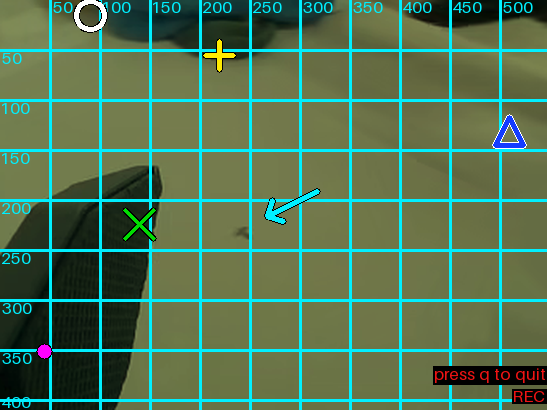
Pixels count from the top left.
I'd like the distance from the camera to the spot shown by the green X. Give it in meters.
0.097
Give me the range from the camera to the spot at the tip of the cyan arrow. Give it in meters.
0.289
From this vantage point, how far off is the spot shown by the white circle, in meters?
0.426
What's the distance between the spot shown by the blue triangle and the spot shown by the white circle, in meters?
0.283
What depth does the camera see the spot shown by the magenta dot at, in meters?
0.067
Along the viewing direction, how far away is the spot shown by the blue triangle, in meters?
0.368
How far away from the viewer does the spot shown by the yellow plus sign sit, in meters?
0.397
